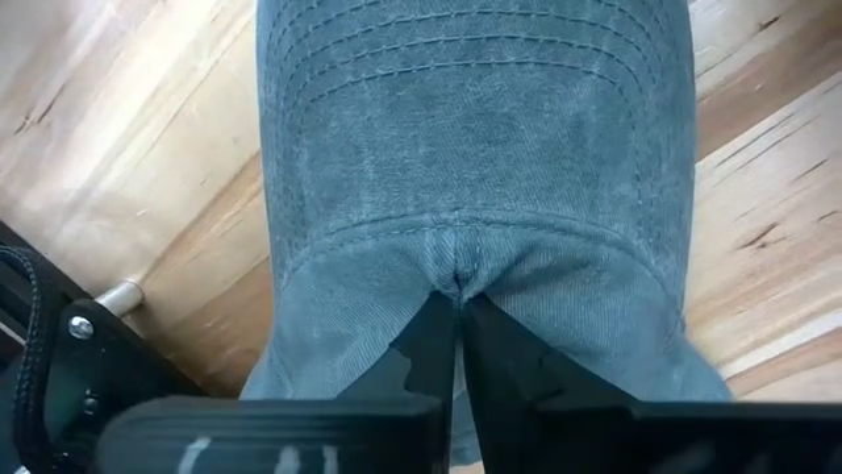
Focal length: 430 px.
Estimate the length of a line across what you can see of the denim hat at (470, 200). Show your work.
Physical size ≈ 13.0 cm
Edges: (267, 200), (691, 200)
Apparent size = 691 - 267 = 424 px
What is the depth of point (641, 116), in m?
0.115
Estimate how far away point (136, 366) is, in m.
0.171
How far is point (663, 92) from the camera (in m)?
0.119
